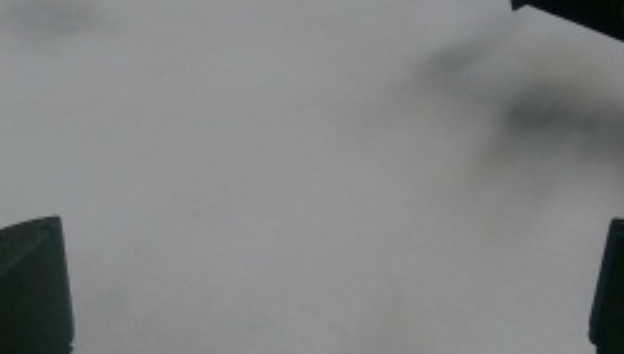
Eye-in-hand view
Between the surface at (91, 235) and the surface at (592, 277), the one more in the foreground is the surface at (91, 235).
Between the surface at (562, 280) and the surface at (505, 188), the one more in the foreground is the surface at (562, 280).
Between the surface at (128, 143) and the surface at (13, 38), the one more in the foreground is the surface at (128, 143).
